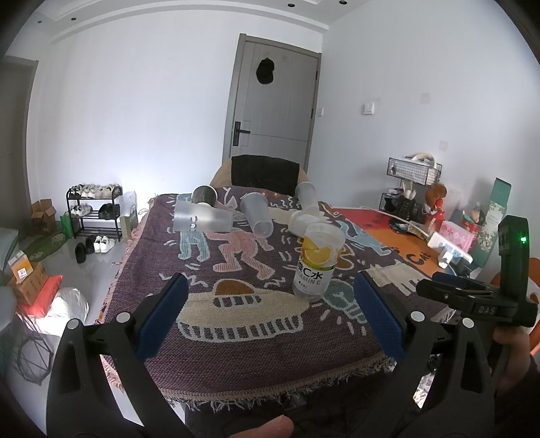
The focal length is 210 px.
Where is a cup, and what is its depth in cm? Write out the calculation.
Position in the image: (253, 204)
Opposite edges: (247, 218), (269, 212)
Span in pixels = √((269 - 247)² + (218 - 212)²) = 23 px
True span ≈ 6.3 cm
Distance = focal length × true span / span in pixels = 210 × 6.3 / 23 = 57.5 cm
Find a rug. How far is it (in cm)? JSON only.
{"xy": [244, 341], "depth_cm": 24.5}
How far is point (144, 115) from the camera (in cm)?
150.8
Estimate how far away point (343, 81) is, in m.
1.443
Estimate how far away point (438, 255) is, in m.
0.550
